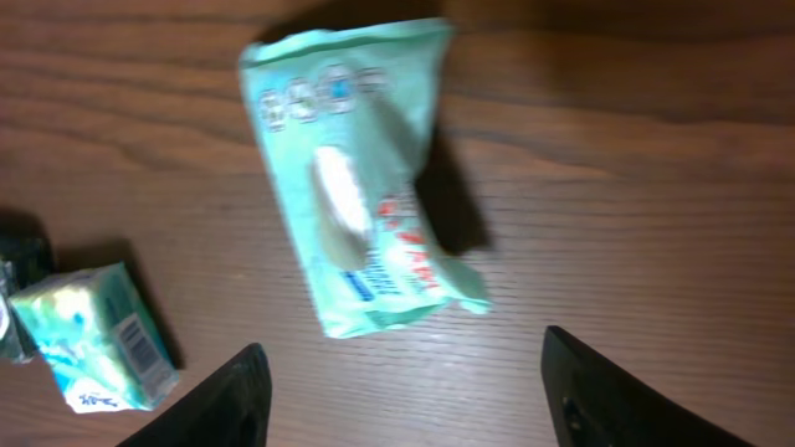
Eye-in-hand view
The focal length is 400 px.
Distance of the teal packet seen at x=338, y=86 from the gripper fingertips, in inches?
3.3

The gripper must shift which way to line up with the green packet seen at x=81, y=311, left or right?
left

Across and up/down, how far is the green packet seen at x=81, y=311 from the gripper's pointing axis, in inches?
5.7 left, 1.7 down

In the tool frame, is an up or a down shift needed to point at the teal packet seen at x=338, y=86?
up

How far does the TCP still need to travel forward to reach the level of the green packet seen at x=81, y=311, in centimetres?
7.9

